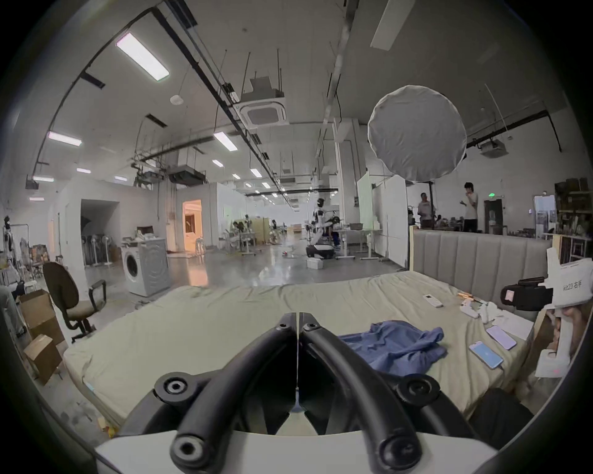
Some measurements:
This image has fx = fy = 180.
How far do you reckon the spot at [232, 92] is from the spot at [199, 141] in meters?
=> 1.86 meters
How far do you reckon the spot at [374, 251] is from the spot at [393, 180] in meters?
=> 2.24 meters
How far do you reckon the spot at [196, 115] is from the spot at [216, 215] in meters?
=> 4.09 meters
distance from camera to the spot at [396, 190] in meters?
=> 2.94 meters
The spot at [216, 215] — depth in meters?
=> 6.79 meters
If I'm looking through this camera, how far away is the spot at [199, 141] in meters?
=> 4.38 meters
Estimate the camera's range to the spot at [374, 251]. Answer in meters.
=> 4.65 meters
